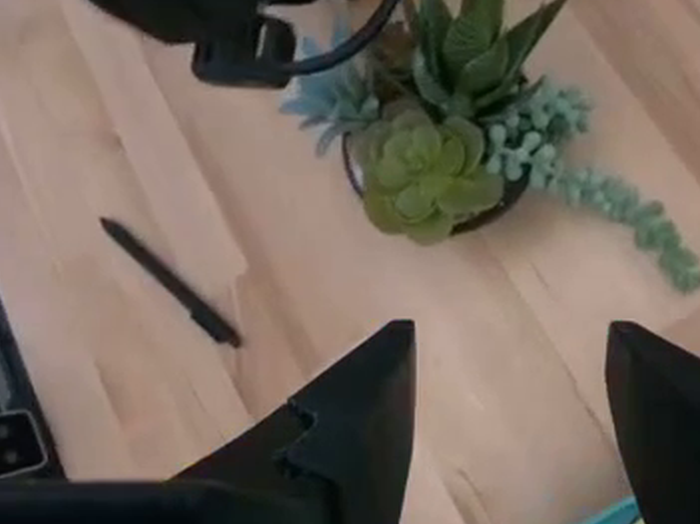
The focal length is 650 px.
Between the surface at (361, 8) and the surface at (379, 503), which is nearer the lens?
That would be the surface at (379, 503).
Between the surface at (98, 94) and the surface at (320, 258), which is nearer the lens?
That would be the surface at (320, 258).
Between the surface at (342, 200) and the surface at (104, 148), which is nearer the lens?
That would be the surface at (342, 200).
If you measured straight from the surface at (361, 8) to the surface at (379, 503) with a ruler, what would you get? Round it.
Around 15 in.
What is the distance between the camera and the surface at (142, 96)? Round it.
The surface at (142, 96) sits about 19 in away.
